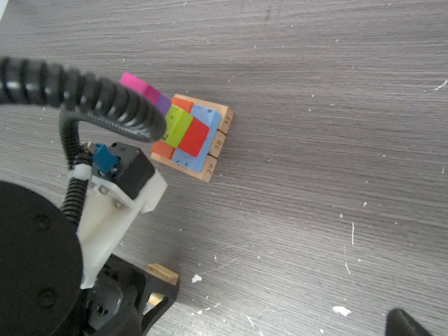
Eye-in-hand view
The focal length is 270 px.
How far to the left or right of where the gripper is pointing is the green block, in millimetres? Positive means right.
-67
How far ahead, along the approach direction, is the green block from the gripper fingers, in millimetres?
154
